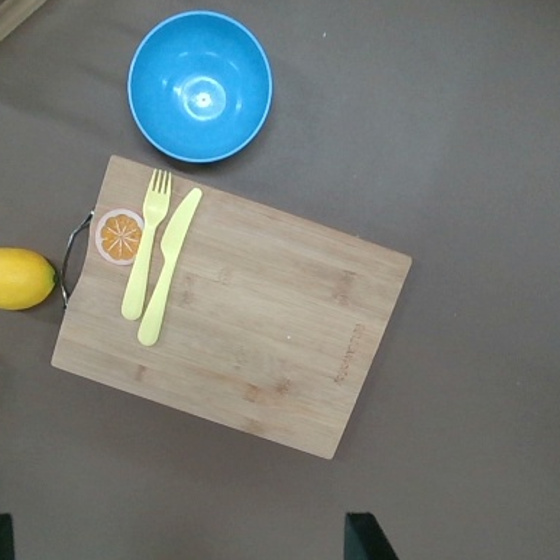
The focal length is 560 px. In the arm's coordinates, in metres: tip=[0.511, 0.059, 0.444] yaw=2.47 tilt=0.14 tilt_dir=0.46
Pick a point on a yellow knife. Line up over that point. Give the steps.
Yellow knife: at (171, 245)
Going straight down, the gripper lands at: (230, 283)
Error right in the picture ~ -0.061 m
Error up in the picture ~ 0.041 m
Picture right, in the arm's axes = (cos(yaw), sin(yaw)) = (cos(2.47), sin(2.47)) = (-0.783, 0.622)
Picture up, in the arm's axes = (-sin(yaw), cos(yaw)) = (-0.622, -0.783)
Move = error right * picture right + error up * picture up = -0.061 * (-0.783, 0.622) + 0.041 * (-0.622, -0.783) = (0.022, -0.070) m
Goal = tip + move = (0.511, 0.059) + (0.022, -0.070) = (0.533, -0.011) m
Distance to move = sqrt(0.022**2 + (-0.070)**2) = 0.073 m
Lined up already (within 0.02 m)? 0.073 >= 0.02, so no
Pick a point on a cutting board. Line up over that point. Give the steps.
Cutting board: at (284, 300)
Going straight down, the gripper lands at: (230, 283)
Error right in the picture ~ 0.056 m
Error up in the picture ~ -0.018 m
Picture right, in the arm's axes = (cos(yaw), sin(yaw)) = (cos(2.47), sin(2.47)) = (-0.783, 0.622)
Picture up, in the arm's axes = (-sin(yaw), cos(yaw)) = (-0.622, -0.783)
Move = error right * picture right + error up * picture up = 0.056 * (-0.783, 0.622) + (-0.018) * (-0.622, -0.783) = (-0.033, 0.049) m
Goal = tip + move = (0.511, 0.059) + (-0.033, 0.049) = (0.478, 0.108) m
Distance to move = sqrt((-0.033)**2 + 0.049**2) = 0.059 m
Lined up already (within 0.02 m)? 0.059 >= 0.02, so no
